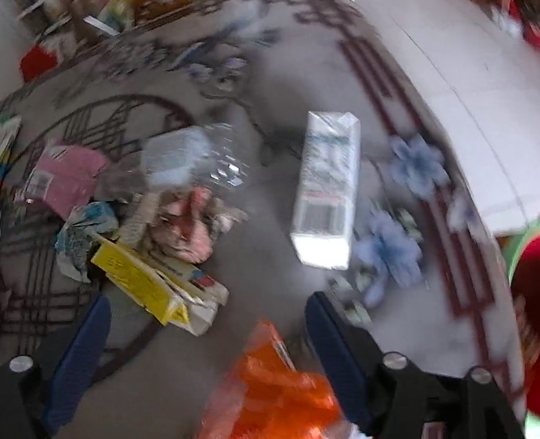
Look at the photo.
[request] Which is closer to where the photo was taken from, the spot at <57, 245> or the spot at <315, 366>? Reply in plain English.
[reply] Between the spot at <57, 245> and the spot at <315, 366>, the one that comes first in depth is the spot at <315, 366>.
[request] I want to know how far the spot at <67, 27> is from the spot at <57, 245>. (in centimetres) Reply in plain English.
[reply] The vector from the spot at <67, 27> to the spot at <57, 245> has a length of 97.8 cm.
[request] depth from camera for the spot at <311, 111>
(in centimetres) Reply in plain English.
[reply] The spot at <311, 111> appears at a camera distance of 33.4 cm.
